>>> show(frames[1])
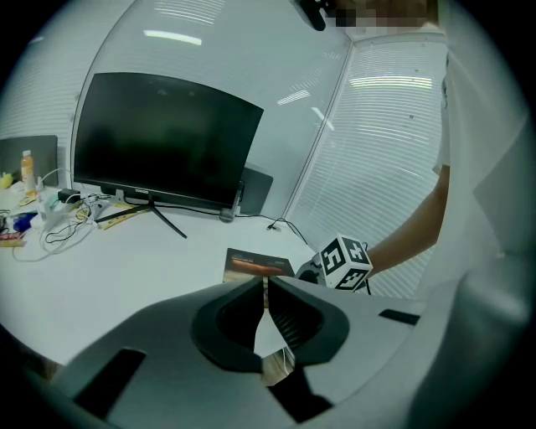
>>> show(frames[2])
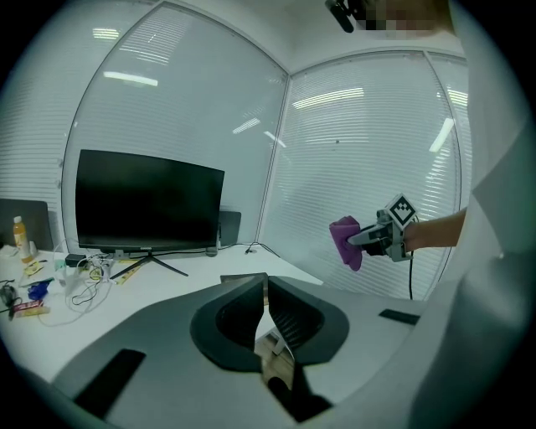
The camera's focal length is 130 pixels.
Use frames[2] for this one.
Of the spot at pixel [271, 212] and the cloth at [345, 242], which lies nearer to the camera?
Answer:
The cloth at [345, 242] is closest.
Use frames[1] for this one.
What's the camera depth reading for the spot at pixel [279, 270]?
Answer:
Around 16.0 inches.
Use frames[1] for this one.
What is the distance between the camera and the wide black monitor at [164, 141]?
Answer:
It's about 10.8 inches away.
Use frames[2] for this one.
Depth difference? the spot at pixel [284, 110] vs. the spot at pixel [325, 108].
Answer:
Just about 10.0 inches.
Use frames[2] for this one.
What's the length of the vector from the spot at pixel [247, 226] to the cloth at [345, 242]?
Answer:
About 30.2 inches apart.
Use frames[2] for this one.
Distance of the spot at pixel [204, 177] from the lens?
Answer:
Around 19.6 inches.
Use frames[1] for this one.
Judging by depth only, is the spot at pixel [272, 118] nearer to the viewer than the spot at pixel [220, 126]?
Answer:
No.
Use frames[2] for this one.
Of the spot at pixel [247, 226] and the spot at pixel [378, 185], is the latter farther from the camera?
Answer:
No.
